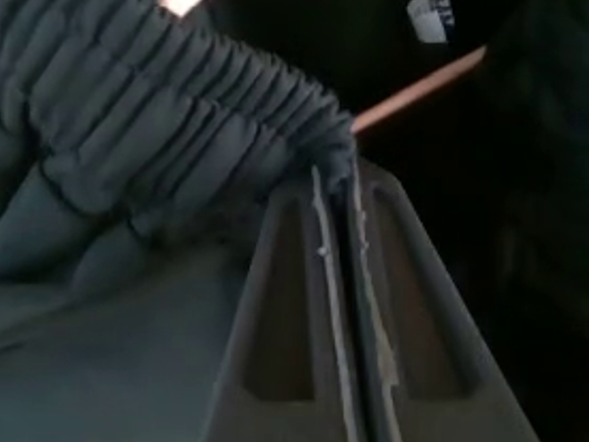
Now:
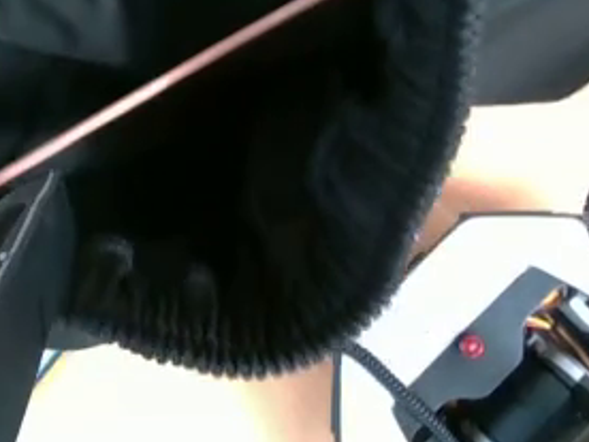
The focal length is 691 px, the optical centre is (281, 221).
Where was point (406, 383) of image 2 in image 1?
hidden
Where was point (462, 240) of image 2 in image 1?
hidden
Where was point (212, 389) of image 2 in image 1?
hidden
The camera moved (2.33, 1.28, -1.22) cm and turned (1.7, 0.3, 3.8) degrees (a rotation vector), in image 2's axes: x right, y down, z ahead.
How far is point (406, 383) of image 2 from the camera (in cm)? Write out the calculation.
Match in image 1: hidden, so can't triangulate
Depth by eye: about 94.2 cm
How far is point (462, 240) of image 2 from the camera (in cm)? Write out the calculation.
Match in image 1: hidden, so can't triangulate
Depth by eye: about 95.1 cm
